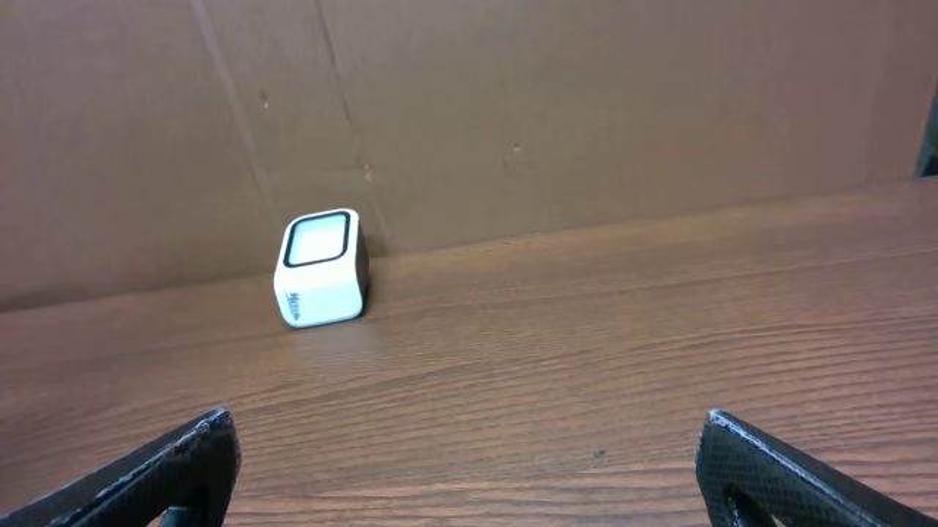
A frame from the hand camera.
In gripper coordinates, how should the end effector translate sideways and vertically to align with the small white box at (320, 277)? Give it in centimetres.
The sideways and vertical offset from the gripper's axis to the small white box at (320, 277) is 15 cm left and 15 cm down.

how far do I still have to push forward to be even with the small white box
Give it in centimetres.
Ignoring sideways offset, the small white box is ahead of the fingertips along the tool axis by 37 cm.

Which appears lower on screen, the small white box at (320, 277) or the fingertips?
The fingertips are lower in the image.

